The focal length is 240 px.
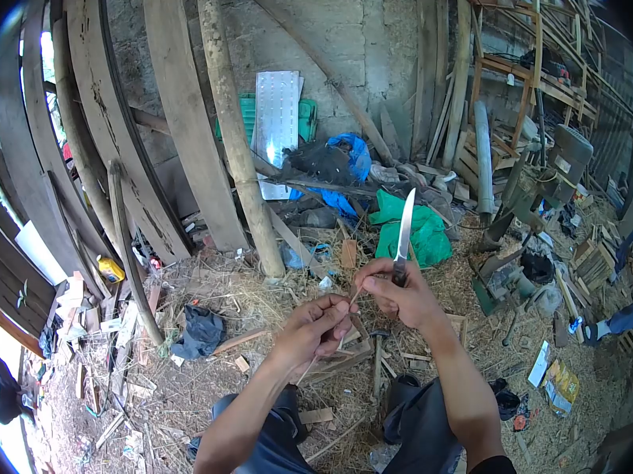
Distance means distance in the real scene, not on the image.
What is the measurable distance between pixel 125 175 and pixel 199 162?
36.5 centimetres

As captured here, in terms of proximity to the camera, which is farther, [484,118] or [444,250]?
[484,118]

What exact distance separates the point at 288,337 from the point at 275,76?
122.0 centimetres

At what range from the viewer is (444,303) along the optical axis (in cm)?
83.2

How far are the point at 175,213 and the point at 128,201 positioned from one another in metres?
0.26

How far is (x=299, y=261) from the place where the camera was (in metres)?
0.99

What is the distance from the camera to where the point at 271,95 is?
106.5 cm

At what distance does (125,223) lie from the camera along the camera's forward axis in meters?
0.78

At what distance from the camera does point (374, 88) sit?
1.21m

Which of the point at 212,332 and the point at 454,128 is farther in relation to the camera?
the point at 454,128

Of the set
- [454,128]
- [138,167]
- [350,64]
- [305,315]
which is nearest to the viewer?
[305,315]

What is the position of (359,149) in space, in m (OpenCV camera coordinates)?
(0.233, -0.482, 1.265)

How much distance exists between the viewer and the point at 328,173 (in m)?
1.00

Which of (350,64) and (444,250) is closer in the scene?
(444,250)

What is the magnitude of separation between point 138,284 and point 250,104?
39.96 inches

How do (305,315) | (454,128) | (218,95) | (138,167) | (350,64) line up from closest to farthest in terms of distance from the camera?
(305,315) < (218,95) < (138,167) < (350,64) < (454,128)

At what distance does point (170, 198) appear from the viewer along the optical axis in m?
1.06

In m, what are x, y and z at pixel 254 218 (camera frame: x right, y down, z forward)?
(-0.221, -0.065, 0.853)

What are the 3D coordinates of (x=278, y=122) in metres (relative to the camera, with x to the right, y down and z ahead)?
(-0.186, -0.570, 1.112)

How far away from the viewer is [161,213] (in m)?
0.96

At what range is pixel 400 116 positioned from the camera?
128.2cm

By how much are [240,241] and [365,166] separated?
72.6cm

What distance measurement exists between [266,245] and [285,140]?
22.11 inches
